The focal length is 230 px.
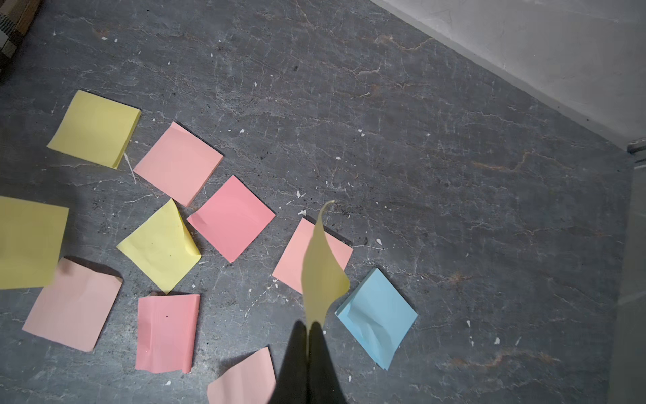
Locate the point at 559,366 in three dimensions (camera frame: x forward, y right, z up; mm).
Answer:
(328, 359, -220)

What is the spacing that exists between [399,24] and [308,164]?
28.1 cm

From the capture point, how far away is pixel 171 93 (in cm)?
30.0

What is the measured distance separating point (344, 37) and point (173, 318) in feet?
1.422

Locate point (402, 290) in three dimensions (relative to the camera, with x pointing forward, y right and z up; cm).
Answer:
(30.9, 12.5, -11.2)

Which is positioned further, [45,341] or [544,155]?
[544,155]

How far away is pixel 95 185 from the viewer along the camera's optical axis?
0.268m

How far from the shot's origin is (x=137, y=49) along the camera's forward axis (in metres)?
0.301

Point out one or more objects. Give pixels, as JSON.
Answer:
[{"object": "single curled yellow page", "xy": [323, 276]}]

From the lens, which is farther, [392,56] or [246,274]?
[392,56]

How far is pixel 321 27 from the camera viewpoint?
0.353 metres

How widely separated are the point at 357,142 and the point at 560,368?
423 millimetres

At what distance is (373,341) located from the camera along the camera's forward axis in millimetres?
269

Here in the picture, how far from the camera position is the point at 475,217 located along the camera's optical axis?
343 millimetres

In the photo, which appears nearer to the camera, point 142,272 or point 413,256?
point 142,272

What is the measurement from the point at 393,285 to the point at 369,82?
28.3 cm

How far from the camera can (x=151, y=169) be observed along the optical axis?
0.276 m

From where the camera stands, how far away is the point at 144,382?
0.809 feet
